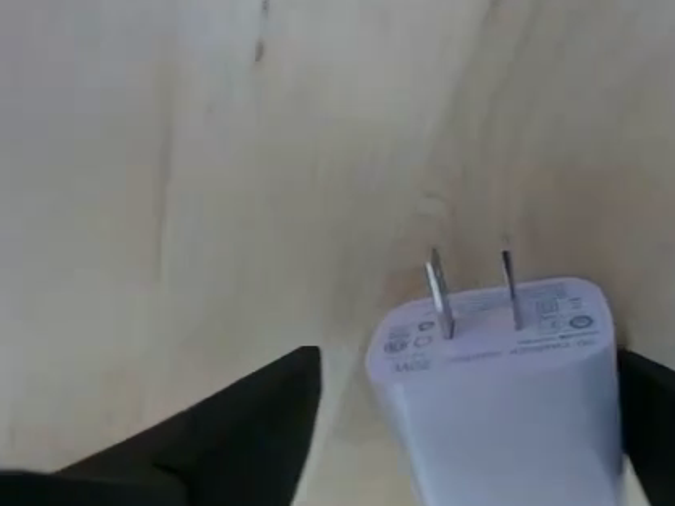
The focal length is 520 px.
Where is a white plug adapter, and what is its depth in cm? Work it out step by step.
Pixel: (498, 395)
Endpoints: (381, 404), (617, 394)
Size in the image = √((617 - 381)² + (404 - 394)²) = 236 px
Real size ≈ 4.0 cm
Depth = focal length × real size / size in the image = 520 × 4.0 / 236 = 8.8 cm
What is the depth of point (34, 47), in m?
0.10
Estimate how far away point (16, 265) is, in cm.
12.0
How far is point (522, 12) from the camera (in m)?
0.08
